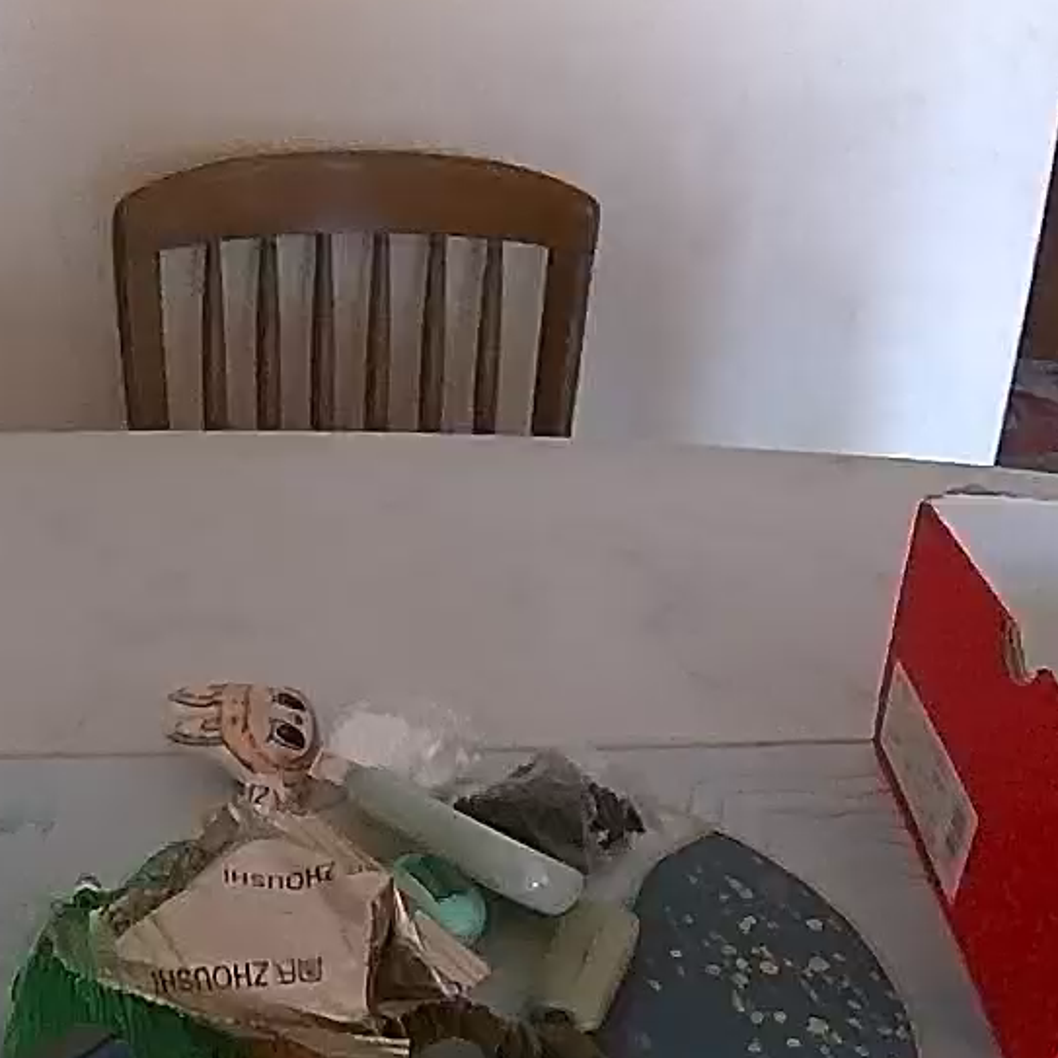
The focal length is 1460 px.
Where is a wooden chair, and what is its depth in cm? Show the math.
Pixel: (355, 289)
Edges: (114, 287), (590, 295)
Size in the image = √((590 − 114)² + (295 − 287)²) = 476 px
Real size ≈ 44.1 cm
Depth = focal length × real size ÷ size in the image = 1460 × 44.1 ÷ 476 = 135.3 cm
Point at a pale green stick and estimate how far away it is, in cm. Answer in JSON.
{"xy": [491, 842], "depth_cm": 44.3}
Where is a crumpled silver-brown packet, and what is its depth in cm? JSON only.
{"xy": [275, 934], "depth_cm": 36.1}
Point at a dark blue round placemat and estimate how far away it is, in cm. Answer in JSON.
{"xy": [805, 1010], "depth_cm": 44.6}
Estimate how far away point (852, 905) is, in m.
0.491
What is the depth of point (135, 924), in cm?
36.2
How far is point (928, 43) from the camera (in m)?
1.368
